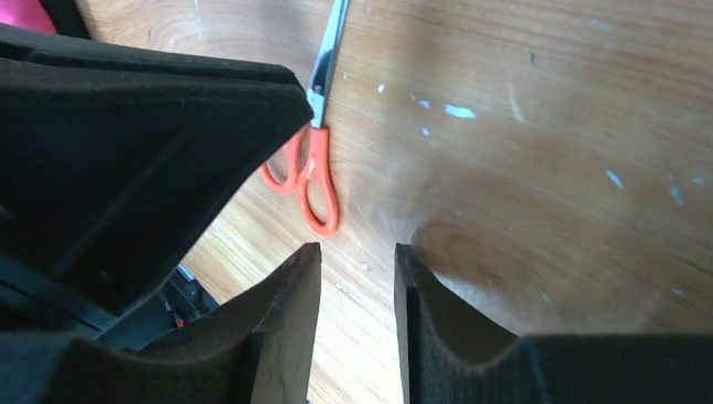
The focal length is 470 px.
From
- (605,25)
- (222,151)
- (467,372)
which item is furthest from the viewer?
(222,151)

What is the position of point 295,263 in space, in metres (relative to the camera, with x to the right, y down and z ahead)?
(-0.016, 0.016, 0.123)

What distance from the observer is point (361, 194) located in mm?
158

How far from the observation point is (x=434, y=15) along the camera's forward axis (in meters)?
0.107

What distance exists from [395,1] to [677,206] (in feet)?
0.250

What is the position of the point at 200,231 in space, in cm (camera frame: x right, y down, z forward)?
(-4.3, 0.8, 13.3)

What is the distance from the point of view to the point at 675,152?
80 millimetres

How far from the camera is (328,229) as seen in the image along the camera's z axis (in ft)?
0.587

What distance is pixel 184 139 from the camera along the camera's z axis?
0.122 metres

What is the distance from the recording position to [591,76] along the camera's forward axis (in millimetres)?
86

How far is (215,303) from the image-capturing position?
0.350 m

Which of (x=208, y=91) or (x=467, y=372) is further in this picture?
(x=208, y=91)

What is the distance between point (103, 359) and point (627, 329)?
103 mm

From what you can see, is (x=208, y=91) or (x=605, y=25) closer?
(x=605, y=25)

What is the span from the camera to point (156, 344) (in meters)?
0.075

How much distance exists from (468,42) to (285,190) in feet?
0.356

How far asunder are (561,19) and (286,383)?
89 mm

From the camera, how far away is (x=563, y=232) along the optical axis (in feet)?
0.342

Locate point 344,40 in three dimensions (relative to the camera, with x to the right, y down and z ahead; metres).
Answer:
(-0.003, -0.046, 0.133)

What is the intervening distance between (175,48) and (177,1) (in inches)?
1.07

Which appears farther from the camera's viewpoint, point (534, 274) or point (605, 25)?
point (534, 274)

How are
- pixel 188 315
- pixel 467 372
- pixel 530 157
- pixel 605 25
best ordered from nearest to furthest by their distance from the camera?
pixel 467 372 → pixel 605 25 → pixel 530 157 → pixel 188 315

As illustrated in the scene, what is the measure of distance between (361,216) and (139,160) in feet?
0.240
